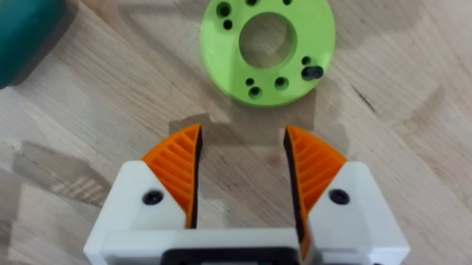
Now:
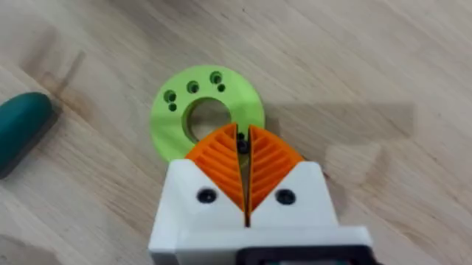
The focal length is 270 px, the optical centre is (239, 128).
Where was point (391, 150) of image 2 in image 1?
[447, 89]
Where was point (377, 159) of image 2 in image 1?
[430, 97]
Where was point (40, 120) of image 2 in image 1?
[55, 20]
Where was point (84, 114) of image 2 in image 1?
[106, 15]
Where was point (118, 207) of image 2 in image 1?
[152, 125]
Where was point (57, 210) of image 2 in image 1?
[85, 122]
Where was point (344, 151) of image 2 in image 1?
[399, 86]
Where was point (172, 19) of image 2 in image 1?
out of view
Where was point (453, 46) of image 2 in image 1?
out of view
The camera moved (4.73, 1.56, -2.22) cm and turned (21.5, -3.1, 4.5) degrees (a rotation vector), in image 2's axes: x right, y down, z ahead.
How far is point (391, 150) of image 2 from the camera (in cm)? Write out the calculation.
Same point in image 1: (447, 89)
Lens distortion: small
With the camera's turn undone = (447, 89) rotated by (-21.5, 3.1, -4.5) degrees = (473, 174)
Parallax in x = 473 - 391 = 82 px
Pixels from centre = 473 - 239 = 234 px
Depth = (focal length * move right - pixels from centre * move ahead) / parallax = (270 * 4.73 - 234 * (-2.22)) / 82 = (1277.1 - (-519.48)) / 82 = 1796.58 / 82 = 21.9 cm
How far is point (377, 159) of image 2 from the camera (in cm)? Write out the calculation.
Same point in image 1: (430, 97)
Lens distortion: small
With the camera's turn undone = (430, 97) rotated by (-21.5, 3.1, -4.5) degrees = (457, 184)
Parallax in x = 457 - 377 = 80 px
Pixels from centre = 457 - 239 = 218 px
Depth = (focal length * move right - pixels from centre * move ahead) / parallax = (270 * 4.73 - 218 * (-2.22)) / 80 = (1277.1 - (-483.96)) / 80 = 1761.06 / 80 = 22.0 cm
